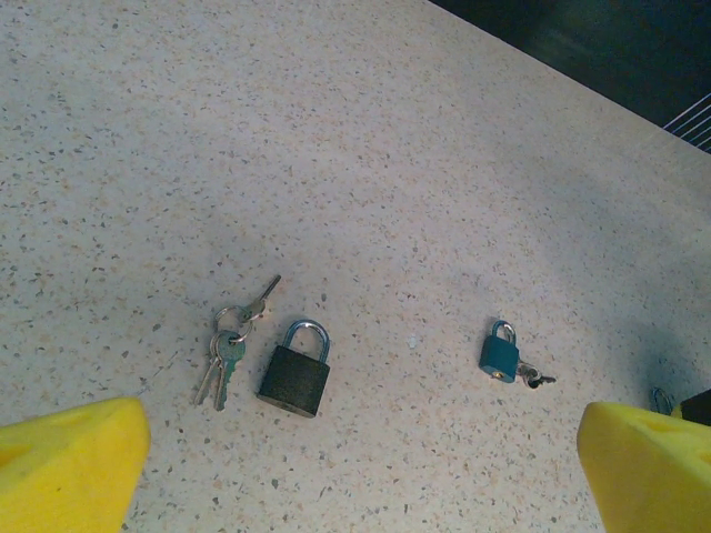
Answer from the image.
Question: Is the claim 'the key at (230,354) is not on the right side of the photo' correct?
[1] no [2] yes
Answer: 2

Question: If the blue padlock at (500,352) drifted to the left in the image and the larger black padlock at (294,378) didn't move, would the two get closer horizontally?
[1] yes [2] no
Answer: 1

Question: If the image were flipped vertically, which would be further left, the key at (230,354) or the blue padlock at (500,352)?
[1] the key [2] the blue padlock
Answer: 1

